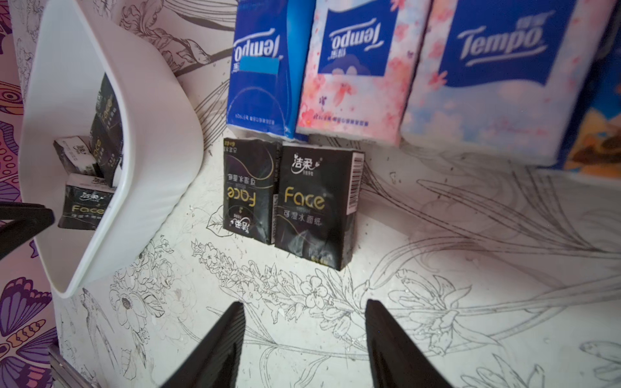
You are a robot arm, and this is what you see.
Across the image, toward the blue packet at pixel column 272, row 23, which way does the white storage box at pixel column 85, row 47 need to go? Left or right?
right

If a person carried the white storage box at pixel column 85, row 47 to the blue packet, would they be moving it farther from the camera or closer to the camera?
closer

